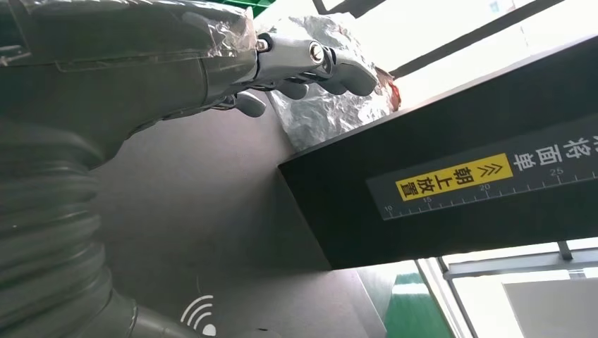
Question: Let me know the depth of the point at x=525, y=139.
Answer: Around 22.6 cm

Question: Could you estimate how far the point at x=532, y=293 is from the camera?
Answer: Around 214.8 cm

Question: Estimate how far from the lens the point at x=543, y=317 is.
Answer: Around 213.0 cm

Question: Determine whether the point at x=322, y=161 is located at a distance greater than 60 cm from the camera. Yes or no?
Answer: No

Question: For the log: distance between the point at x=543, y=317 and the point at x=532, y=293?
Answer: Around 18.1 cm

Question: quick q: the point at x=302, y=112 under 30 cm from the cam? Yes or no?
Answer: No

